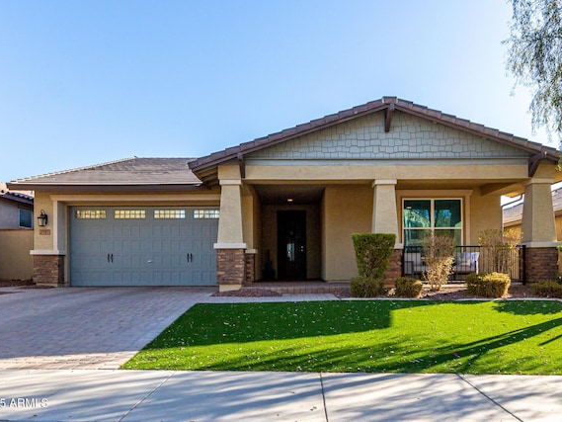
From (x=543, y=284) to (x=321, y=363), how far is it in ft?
26.0

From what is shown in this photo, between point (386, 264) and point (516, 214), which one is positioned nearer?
point (386, 264)

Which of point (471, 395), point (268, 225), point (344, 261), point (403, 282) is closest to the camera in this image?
point (471, 395)

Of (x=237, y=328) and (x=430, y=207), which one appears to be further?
(x=430, y=207)

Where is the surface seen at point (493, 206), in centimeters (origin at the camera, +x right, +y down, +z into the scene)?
(732, -17, 1391)

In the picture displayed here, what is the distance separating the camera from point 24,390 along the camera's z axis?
4.33 m

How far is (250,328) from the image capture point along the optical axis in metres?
7.03

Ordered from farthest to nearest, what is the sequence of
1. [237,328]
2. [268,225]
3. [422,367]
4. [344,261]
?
[268,225] → [344,261] → [237,328] → [422,367]

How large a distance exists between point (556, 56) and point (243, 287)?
30.0 ft

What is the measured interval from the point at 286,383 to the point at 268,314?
3758 mm

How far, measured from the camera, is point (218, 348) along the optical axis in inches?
230

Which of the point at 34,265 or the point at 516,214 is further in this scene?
the point at 516,214

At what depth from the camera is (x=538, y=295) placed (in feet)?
33.3

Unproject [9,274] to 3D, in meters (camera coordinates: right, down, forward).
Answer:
(-10.37, 2.42, 16.05)

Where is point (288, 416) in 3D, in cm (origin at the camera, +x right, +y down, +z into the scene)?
(7, 183, 366)

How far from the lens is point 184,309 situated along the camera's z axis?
8973mm

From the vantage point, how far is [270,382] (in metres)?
4.48

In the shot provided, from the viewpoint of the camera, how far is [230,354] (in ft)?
18.1

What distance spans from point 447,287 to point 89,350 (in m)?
9.50

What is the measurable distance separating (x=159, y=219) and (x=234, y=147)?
4719mm

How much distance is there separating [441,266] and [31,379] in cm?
950

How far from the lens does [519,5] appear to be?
7579mm

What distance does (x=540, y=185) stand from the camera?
37.5 feet
